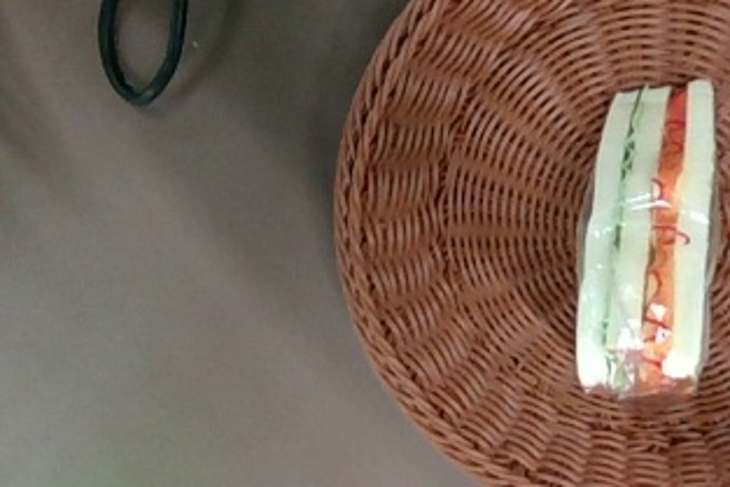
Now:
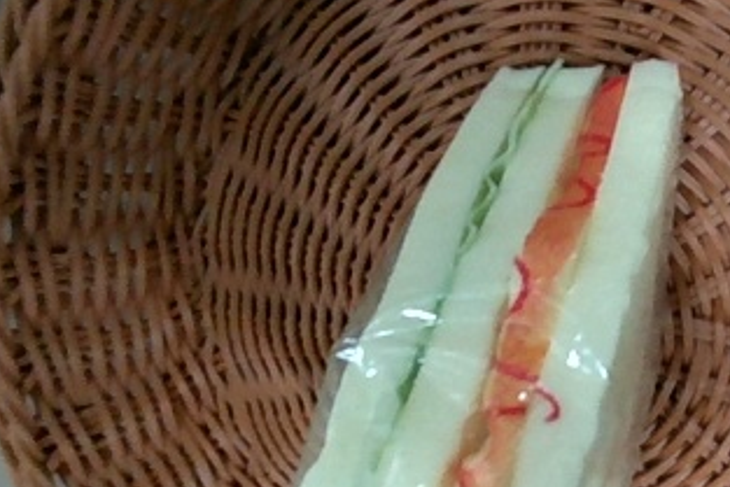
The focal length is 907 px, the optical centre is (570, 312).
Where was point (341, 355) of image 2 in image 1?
[580, 234]
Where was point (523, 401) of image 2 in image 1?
[672, 237]
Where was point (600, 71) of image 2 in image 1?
[670, 88]
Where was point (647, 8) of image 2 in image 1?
[686, 53]
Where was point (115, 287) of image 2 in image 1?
[405, 240]
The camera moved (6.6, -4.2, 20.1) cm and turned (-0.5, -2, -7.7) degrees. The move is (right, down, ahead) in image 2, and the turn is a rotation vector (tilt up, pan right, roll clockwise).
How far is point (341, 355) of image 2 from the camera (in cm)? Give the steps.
In image 1: (580, 234)
Lens distortion: small
Without the rotation = (580, 234) rotated by (0.5, 2, 7.7) degrees = (623, 230)
Shift in x = 623 - 341 = 282 px
Pixels from centre = 623 - 570 = 53 px
Depth = (focal length * move right - pixels from centre * move ahead) / shift = (907 * 6.6 - 53 * 20.1) / 282 = (5986.2 - 1065.3) / 282 = 4920.9 / 282 = 17.4 cm
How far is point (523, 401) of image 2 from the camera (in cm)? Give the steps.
In image 1: (672, 237)
Lens distortion: small
Without the rotation = (672, 237) rotated by (0.5, 2, 7.7) degrees = (714, 245)
Shift in x = 714 - 523 = 191 px
Pixels from centre = 714 - 570 = 144 px
Depth = (focal length * move right - pixels from centre * move ahead) / shift = (907 * 6.6 - 144 * 20.1) / 191 = (5986.2 - 2894.4) / 191 = 3091.8 / 191 = 16.2 cm
